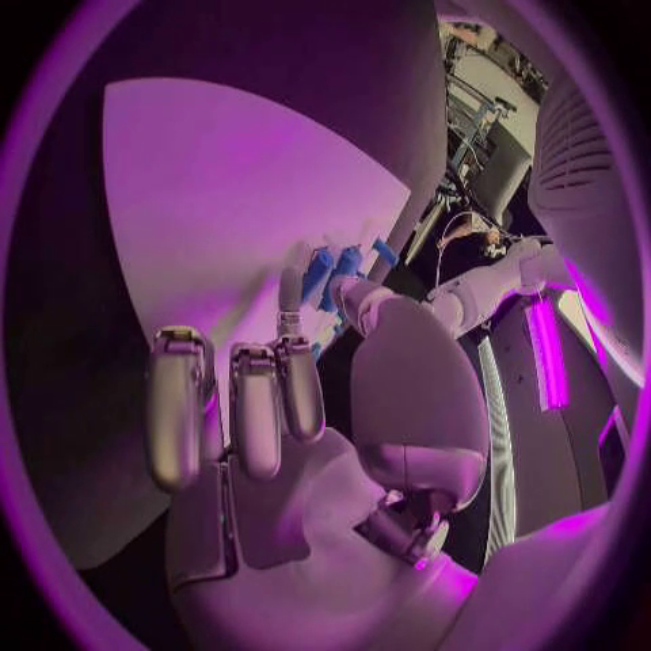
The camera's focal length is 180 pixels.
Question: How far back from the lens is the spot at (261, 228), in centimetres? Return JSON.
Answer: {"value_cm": 9.8}

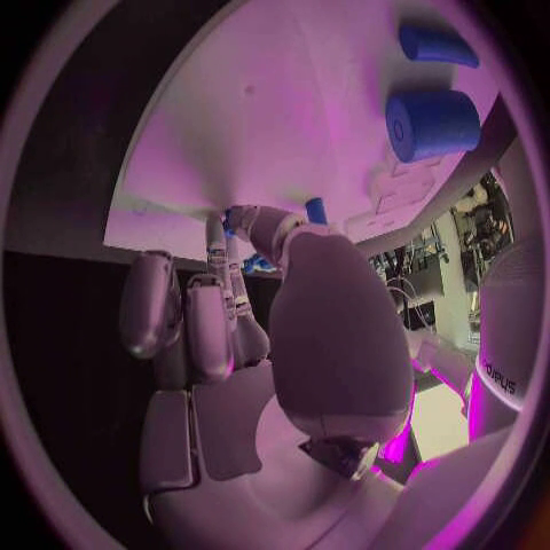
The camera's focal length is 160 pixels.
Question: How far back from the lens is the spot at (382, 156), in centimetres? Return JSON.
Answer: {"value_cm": 9.3}

